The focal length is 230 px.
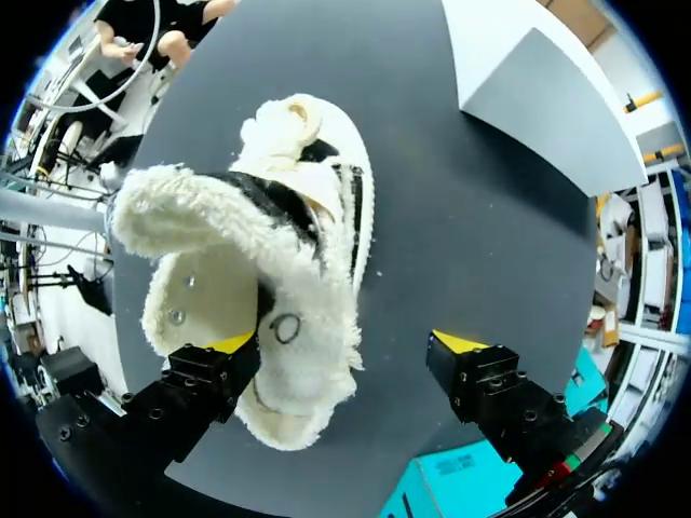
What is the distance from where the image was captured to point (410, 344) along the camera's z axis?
0.586 feet

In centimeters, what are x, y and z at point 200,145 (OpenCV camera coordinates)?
(-14.0, -10.8, 17.0)

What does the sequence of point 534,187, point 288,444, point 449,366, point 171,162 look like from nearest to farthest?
point 449,366
point 288,444
point 171,162
point 534,187

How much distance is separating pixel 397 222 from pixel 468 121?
0.15m

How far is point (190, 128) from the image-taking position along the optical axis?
16.9 centimetres

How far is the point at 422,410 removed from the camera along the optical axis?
17.8 cm

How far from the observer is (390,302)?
178 millimetres

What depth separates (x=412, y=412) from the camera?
17.8 centimetres

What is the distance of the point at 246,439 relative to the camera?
168 millimetres

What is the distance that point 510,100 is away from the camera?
0.453ft

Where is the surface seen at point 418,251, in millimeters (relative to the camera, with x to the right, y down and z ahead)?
(59, -4, 180)

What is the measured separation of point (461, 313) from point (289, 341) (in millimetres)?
148

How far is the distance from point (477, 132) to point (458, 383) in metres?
0.23

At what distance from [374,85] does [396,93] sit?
0.078 ft

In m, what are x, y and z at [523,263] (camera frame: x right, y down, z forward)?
(0.186, 0.008, 0.187)

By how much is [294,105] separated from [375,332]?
17.9cm

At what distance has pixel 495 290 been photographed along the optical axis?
184 millimetres

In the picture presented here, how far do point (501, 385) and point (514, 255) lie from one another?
182 millimetres

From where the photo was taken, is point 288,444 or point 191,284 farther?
point 288,444

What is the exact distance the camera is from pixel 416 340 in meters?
0.18

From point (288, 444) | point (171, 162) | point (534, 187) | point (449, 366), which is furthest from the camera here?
point (534, 187)

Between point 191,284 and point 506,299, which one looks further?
point 506,299

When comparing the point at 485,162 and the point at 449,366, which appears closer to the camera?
the point at 449,366
